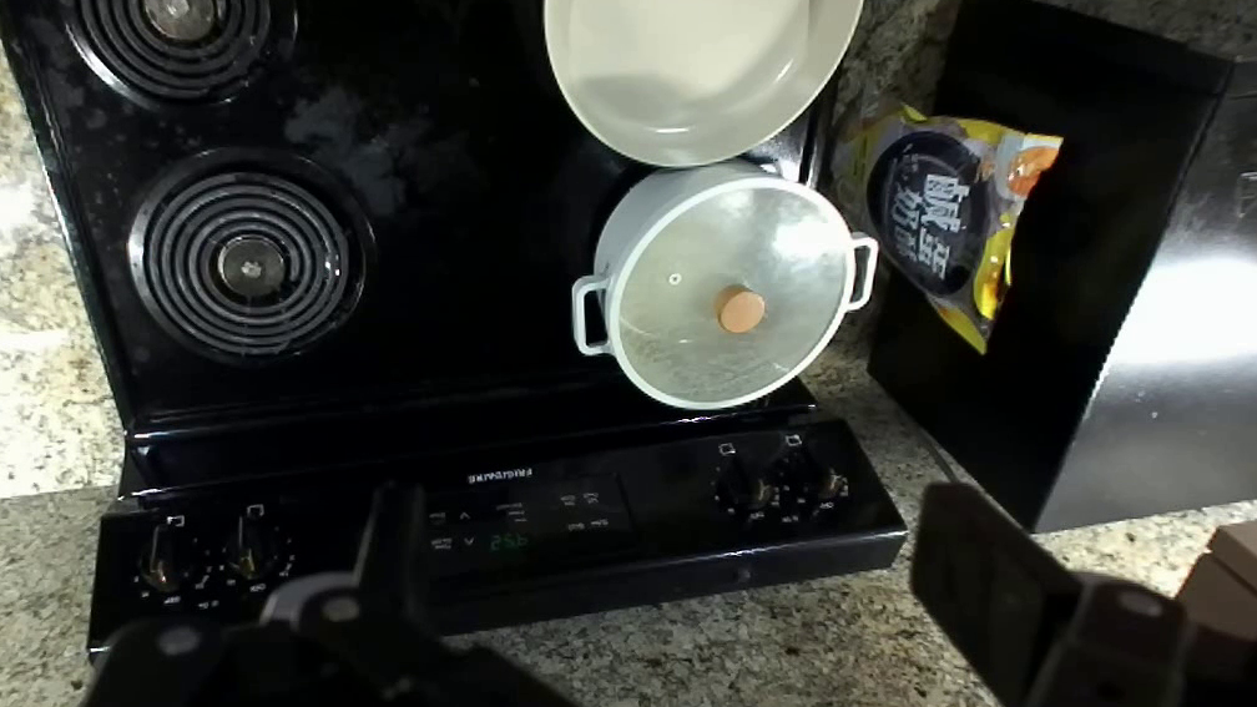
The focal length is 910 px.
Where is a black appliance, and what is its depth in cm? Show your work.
Pixel: (1116, 418)
Endpoints: (1061, 528), (1165, 40)
Size in the image = sqrt((1165 - 1061)^2 + (528 - 40)^2) = 499 px
True size: about 45.3 cm
Depth = focal length * true size / size in the image = 910 * 45.3 / 499 = 82.6 cm
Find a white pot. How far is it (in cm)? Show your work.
Pixel: (717, 228)
Endpoints: (651, 396), (787, 182)
Size in the image = sqrt((787 - 651)^2 + (396 - 182)^2) = 254 px
True size: about 22.7 cm
Depth = focal length * true size / size in the image = 910 * 22.7 / 254 = 81.3 cm
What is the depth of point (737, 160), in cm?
88.4
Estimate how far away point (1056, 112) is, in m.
0.813
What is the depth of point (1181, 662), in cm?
10.4
